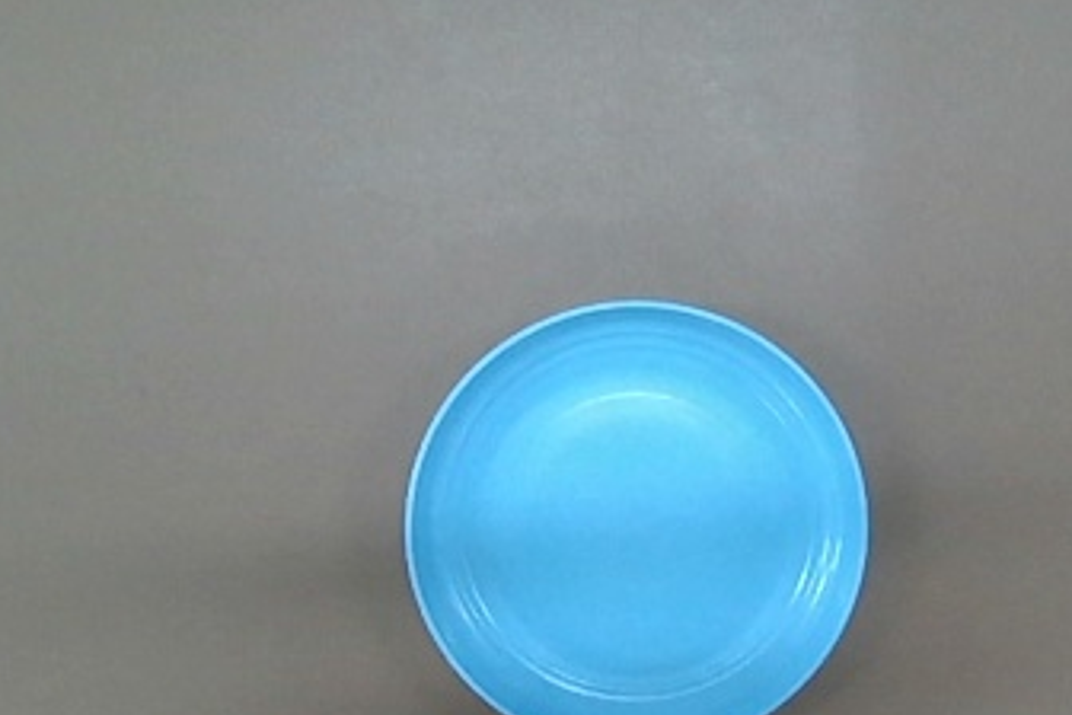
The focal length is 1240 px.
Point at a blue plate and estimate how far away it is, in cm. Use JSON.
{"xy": [636, 505], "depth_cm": 54.5}
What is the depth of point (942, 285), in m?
0.54
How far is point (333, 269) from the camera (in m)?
0.53
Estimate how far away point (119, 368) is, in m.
0.54
